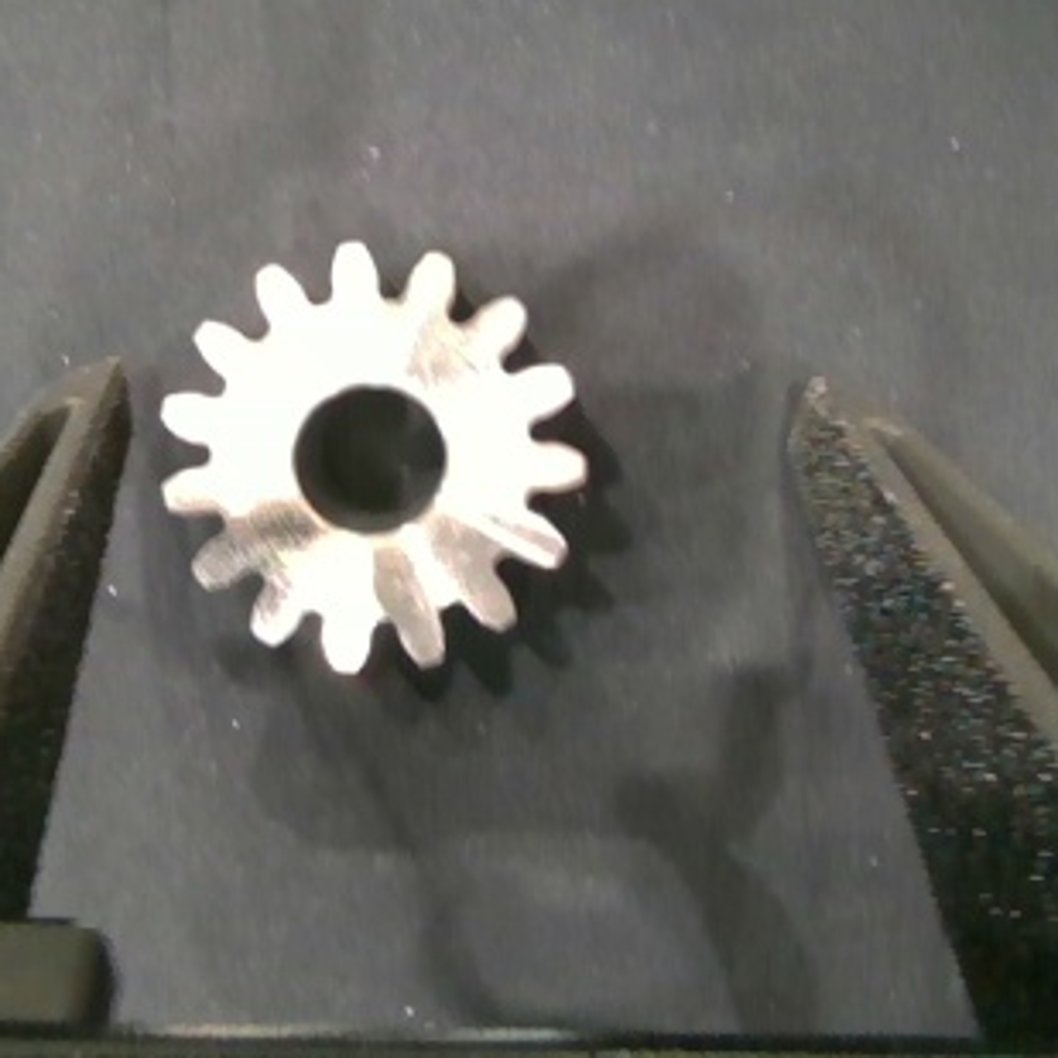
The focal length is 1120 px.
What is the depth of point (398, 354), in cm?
11.5
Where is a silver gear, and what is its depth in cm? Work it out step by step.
Position in the image: (357, 563)
Edges: (355, 244), (386, 622)
Span in pixels = √((386 − 355)² + (622 − 244)²) = 379 px
Physical span ≈ 4.0 cm
Depth = focal length × physical span ÷ span in pixels = 1120 × 4.0 ÷ 379 = 11.8 cm
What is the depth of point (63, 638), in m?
0.10
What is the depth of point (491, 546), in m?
0.12
